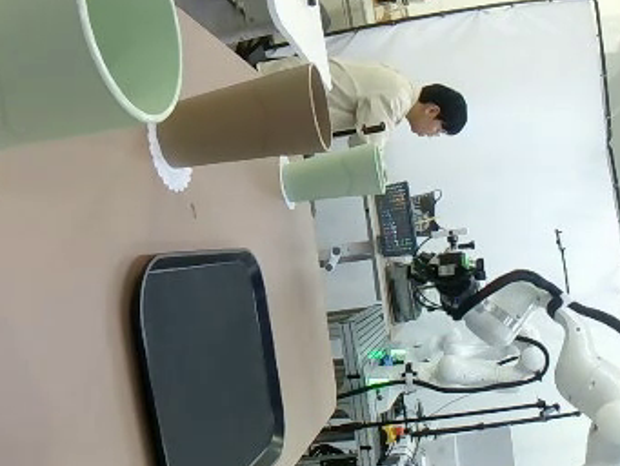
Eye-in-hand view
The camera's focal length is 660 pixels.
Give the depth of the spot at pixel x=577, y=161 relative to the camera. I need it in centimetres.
355.4

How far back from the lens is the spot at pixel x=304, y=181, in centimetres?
108.7

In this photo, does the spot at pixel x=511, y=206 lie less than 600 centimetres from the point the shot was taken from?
Yep

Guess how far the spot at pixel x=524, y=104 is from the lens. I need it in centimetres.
353.7

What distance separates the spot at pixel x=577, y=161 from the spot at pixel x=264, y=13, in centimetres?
272.4

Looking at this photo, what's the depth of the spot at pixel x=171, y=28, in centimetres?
27.5

